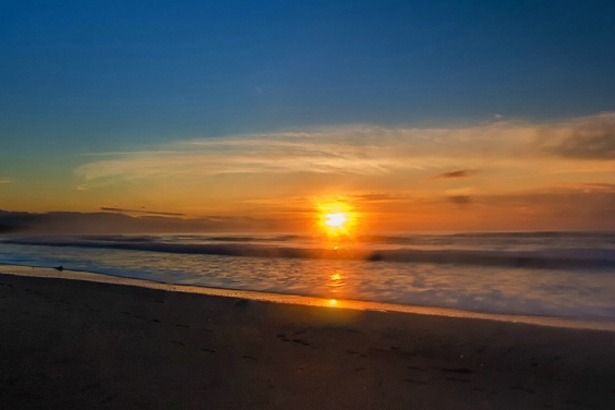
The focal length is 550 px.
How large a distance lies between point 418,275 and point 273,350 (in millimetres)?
11469

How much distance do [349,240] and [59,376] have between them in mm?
38870

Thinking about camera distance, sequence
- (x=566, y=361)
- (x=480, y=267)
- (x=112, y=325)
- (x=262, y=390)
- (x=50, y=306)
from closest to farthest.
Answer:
1. (x=262, y=390)
2. (x=566, y=361)
3. (x=112, y=325)
4. (x=50, y=306)
5. (x=480, y=267)

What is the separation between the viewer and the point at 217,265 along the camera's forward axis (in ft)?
69.1

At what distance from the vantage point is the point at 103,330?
25.9 feet

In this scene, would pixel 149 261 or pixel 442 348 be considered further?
pixel 149 261

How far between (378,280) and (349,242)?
24202mm

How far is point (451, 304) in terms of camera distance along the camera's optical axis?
37.8 feet

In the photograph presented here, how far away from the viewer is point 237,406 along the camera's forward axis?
483 cm

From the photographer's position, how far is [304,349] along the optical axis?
711cm

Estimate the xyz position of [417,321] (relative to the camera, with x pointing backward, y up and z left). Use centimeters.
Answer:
(-937, -192, -179)

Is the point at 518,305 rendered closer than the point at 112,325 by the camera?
No

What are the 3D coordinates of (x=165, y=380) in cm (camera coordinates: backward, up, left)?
(-555, -178, 145)

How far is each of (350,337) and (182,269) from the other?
12.1 meters

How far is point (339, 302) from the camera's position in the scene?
37.9 ft

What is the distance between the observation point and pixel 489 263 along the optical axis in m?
22.3

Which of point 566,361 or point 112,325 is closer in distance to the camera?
point 566,361

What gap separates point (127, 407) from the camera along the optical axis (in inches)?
183

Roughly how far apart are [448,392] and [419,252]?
2369 cm

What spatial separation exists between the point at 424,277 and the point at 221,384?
40.6 ft

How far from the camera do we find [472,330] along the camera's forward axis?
28.2ft

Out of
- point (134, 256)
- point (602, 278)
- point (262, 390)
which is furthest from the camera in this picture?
point (134, 256)

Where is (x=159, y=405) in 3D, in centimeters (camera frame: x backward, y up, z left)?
(-476, -174, 129)
